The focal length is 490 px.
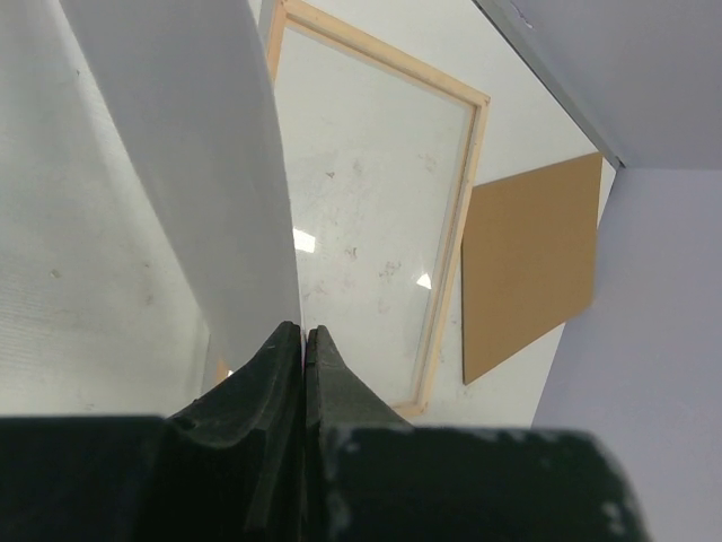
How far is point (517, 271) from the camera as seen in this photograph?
81.3cm

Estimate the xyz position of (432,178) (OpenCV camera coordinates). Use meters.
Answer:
(0.090, -0.118, 0.637)

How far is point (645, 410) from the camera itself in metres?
0.898

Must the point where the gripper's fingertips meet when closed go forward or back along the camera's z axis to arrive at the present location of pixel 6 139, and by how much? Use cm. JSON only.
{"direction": "forward", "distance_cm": 18.0}

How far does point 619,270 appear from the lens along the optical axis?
0.997m

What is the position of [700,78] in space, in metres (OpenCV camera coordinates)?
(0.454, -0.259, 0.691)

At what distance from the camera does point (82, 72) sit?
0.353 metres

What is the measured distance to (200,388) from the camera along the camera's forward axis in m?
0.469

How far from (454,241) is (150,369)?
0.428m

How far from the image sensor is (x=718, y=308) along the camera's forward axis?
0.873 metres

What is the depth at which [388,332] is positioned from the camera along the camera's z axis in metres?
0.638

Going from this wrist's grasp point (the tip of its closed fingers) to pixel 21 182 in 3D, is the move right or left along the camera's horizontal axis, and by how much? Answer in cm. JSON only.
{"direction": "left", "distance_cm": 23.3}

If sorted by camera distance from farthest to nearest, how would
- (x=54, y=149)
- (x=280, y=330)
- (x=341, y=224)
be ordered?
1. (x=341, y=224)
2. (x=54, y=149)
3. (x=280, y=330)

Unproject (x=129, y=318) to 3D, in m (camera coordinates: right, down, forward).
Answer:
(-0.203, 0.042, 0.410)

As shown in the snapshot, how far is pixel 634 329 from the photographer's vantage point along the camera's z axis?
3.109 feet

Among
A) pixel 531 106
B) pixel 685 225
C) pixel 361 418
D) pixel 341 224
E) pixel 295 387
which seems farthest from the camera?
pixel 685 225

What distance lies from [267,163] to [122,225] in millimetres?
282

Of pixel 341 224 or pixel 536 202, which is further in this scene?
pixel 536 202

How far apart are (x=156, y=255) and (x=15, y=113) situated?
14.9 centimetres

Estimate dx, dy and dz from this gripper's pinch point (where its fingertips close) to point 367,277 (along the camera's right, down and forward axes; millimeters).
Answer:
(23, -11, 444)

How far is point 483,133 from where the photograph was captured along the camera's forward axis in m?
0.689

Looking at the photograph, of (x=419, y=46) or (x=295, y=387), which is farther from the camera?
(x=419, y=46)

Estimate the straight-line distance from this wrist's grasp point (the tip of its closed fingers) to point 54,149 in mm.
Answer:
314

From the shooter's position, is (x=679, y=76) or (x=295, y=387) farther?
(x=679, y=76)

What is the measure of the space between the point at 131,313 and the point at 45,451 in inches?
16.58

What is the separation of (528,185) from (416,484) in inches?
31.98

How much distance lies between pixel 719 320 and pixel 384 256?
64.2cm
